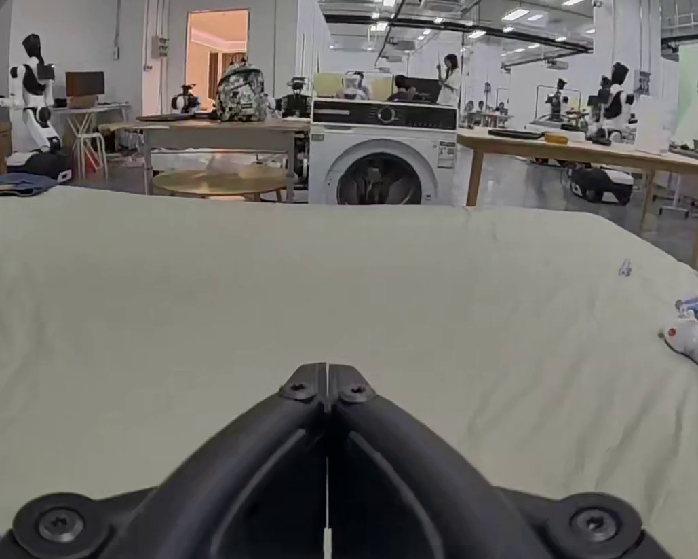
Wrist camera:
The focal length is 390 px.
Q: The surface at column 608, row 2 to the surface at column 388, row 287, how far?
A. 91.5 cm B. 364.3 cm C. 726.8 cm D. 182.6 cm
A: C
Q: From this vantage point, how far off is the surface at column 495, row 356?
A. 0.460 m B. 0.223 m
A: A
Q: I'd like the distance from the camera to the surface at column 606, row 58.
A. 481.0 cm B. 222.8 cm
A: A
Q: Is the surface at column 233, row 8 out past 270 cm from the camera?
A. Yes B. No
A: A
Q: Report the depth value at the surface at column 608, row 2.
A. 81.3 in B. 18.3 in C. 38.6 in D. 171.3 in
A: D
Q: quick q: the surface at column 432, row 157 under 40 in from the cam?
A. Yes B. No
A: B
